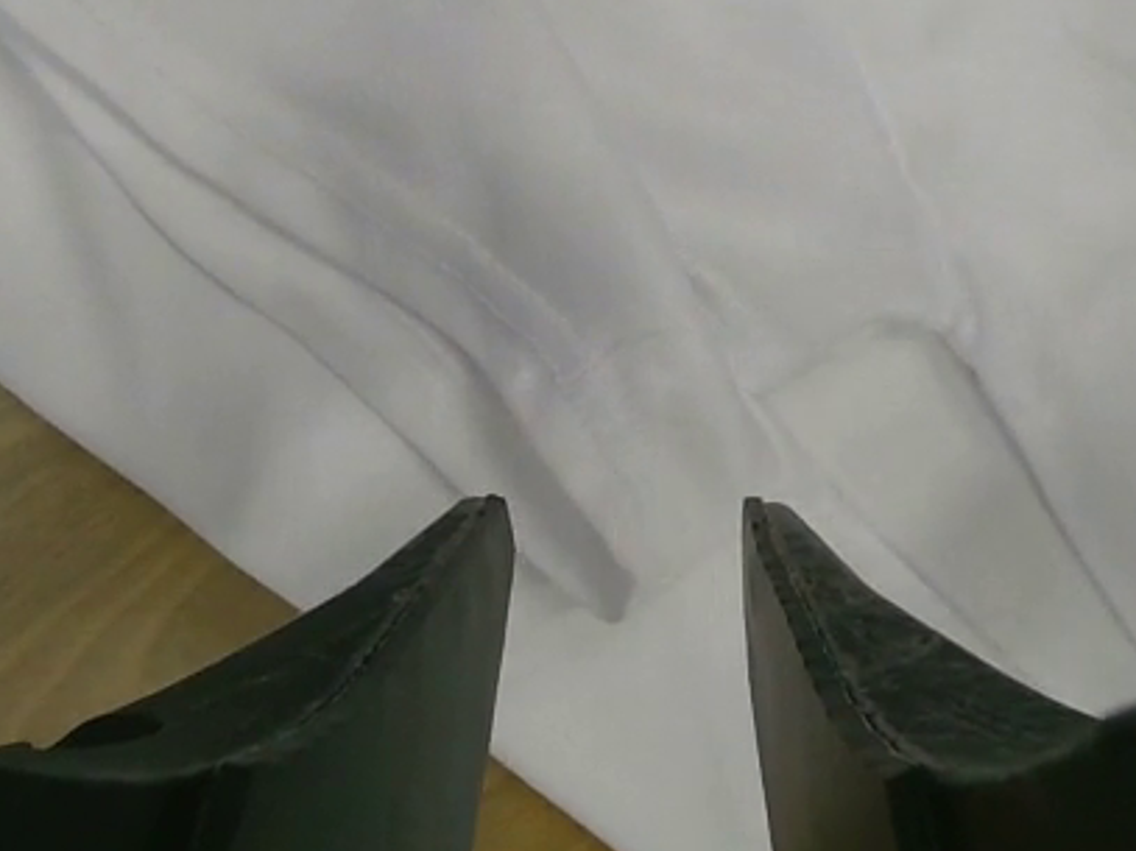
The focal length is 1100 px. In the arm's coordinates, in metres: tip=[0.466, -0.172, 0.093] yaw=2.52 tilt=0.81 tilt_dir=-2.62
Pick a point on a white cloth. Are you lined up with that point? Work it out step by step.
White cloth: pixel (623, 121)
Where the gripper would land if lowered straight down: (491, 427)
Offset right in the image ~ 0.028 m
Offset up in the image ~ 0.059 m
Image right, in the arm's axes = (cos(yaw), sin(yaw)) = (cos(2.52), sin(2.52)) = (-0.813, 0.582)
Image up, in the arm's axes = (-sin(yaw), cos(yaw)) = (-0.582, -0.813)
Move = offset right * image right + offset up * image up = 0.028 * (-0.813, 0.582) + 0.059 * (-0.582, -0.813) = (-0.057, -0.032) m
New position = tip + move = (0.466, -0.172) + (-0.057, -0.032) = (0.409, -0.204) m
Length of the move = sqrt((-0.057)**2 + (-0.032)**2) = 0.065 m
Lined up (within 0.02 m)? 0.065 >= 0.02, so no
